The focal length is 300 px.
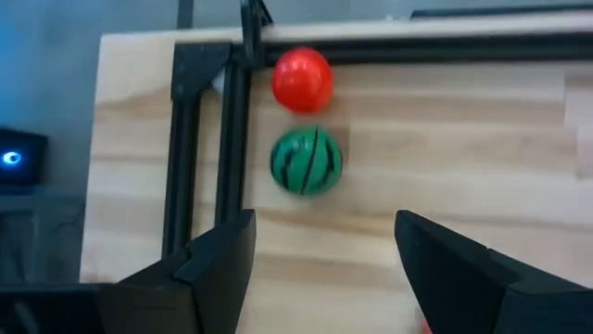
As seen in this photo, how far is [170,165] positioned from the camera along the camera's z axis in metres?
0.302

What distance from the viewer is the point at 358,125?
28.5 cm

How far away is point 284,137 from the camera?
0.248 metres

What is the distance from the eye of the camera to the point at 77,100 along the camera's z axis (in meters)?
1.420

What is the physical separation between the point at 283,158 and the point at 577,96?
0.826 ft

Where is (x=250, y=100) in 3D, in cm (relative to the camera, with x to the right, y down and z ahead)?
(-5.0, -7.1, 30.8)

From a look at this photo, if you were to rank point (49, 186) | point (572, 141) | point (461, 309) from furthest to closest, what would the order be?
point (49, 186)
point (572, 141)
point (461, 309)

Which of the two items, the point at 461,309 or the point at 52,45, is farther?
the point at 52,45

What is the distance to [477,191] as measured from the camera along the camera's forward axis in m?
0.261

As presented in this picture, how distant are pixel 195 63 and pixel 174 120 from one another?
6.0 centimetres

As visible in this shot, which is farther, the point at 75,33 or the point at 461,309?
the point at 75,33

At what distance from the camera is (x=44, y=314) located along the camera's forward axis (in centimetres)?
3.6

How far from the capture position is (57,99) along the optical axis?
4.744ft

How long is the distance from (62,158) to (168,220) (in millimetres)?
1507

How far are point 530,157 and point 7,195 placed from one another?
1.961 m

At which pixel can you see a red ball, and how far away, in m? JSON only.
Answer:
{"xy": [303, 79], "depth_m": 0.253}

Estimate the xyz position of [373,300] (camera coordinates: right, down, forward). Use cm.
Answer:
(6.9, 11.9, 27.4)

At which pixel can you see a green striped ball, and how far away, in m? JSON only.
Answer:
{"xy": [308, 162], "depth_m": 0.235}

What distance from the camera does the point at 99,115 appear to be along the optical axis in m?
0.345
